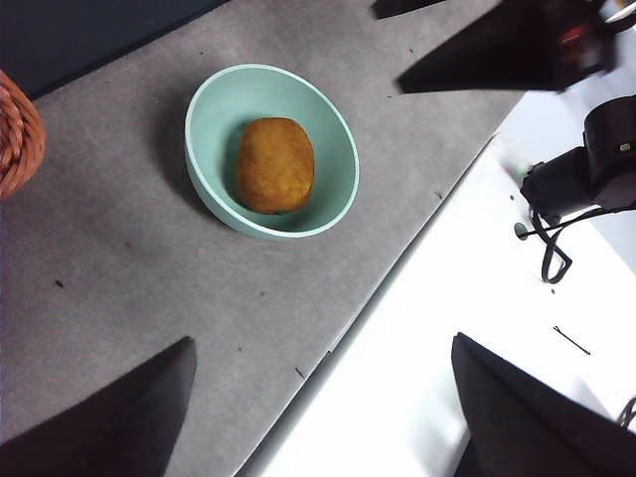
Since the basket near (23, 134) won't move, the mint-green bowl near (243, 93) must go to the left in the image to meet it.
toward the basket near (23, 134), the camera-relative depth direction for the mint-green bowl near (243, 93): closer
